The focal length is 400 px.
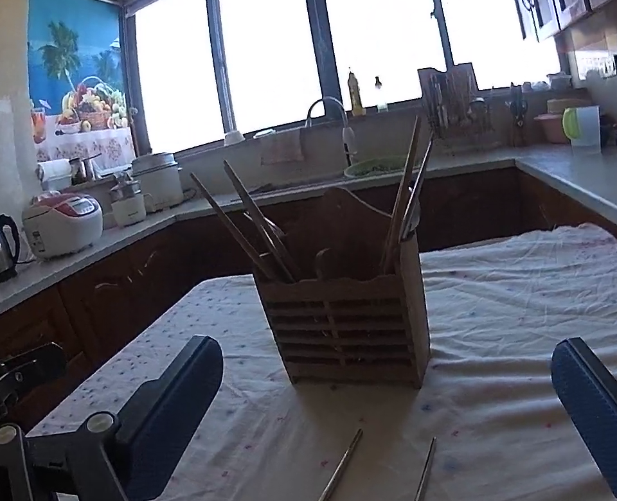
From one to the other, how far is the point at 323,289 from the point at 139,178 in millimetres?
1870

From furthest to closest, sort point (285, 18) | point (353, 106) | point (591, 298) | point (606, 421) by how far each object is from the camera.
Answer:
1. point (285, 18)
2. point (353, 106)
3. point (591, 298)
4. point (606, 421)

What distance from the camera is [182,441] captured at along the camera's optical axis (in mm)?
87

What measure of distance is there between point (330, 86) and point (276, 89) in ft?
1.066

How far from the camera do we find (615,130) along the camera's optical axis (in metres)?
1.130

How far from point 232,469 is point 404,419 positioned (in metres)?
0.152

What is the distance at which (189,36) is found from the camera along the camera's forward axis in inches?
85.95

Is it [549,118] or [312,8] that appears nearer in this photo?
[549,118]

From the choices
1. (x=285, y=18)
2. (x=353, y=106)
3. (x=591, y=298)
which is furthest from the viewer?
(x=285, y=18)

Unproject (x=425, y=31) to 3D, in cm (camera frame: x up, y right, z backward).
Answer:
(116.9, 58.3, -181.5)

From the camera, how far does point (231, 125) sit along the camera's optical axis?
2.275m

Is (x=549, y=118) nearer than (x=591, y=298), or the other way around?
(x=591, y=298)

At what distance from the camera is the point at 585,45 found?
134.8 cm

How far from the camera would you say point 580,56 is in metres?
1.445

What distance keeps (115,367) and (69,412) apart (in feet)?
0.370

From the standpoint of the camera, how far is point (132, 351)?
0.554 m

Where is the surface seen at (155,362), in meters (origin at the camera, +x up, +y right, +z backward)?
(-0.154, -0.215, -0.506)

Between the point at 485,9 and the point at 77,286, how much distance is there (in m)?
2.252

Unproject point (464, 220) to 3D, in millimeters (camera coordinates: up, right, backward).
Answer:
(106, 560, -1352)

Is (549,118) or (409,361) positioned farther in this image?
(549,118)

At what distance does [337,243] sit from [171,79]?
2.385 meters

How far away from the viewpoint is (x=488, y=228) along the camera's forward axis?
4.367ft

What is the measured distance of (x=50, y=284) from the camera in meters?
1.036
